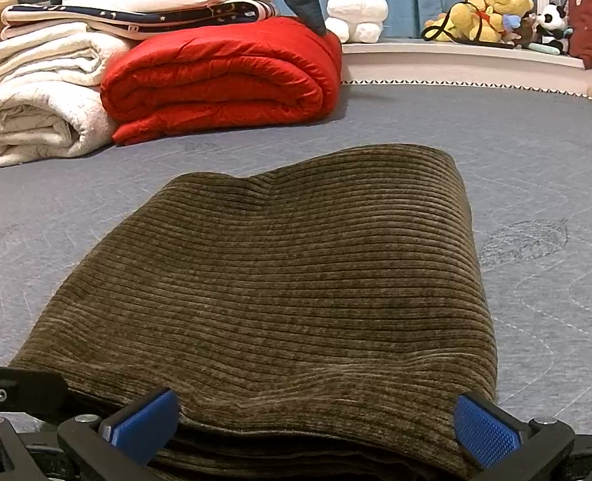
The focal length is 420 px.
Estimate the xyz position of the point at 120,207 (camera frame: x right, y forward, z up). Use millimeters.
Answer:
(-265, 603, 55)

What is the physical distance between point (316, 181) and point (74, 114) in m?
0.899

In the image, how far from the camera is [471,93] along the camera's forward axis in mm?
1125

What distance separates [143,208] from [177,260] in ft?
0.233

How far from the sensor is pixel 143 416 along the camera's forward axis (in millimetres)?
98

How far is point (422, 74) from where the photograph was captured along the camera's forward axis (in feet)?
4.203

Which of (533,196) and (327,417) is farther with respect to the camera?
(533,196)

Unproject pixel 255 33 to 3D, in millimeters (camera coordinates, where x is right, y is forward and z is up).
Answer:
(-92, 856, 460)

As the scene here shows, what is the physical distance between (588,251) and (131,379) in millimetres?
408

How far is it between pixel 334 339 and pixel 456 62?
4.261 ft

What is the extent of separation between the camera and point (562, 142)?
0.679m

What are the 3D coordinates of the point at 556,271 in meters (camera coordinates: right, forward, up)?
(0.232, 0.327, -0.022)

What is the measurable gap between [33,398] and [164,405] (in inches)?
3.67

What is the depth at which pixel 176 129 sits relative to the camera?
38.37 inches

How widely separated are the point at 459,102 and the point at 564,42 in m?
0.660

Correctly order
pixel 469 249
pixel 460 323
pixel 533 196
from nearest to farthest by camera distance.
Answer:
1. pixel 460 323
2. pixel 469 249
3. pixel 533 196

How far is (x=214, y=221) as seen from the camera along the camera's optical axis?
32.3 cm

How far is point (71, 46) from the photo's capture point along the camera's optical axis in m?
0.944

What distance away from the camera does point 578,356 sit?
234 millimetres

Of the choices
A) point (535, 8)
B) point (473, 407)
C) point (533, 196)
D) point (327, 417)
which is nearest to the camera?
point (473, 407)

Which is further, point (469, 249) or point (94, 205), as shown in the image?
point (94, 205)

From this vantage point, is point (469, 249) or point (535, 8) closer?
point (469, 249)

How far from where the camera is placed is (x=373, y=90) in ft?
3.996
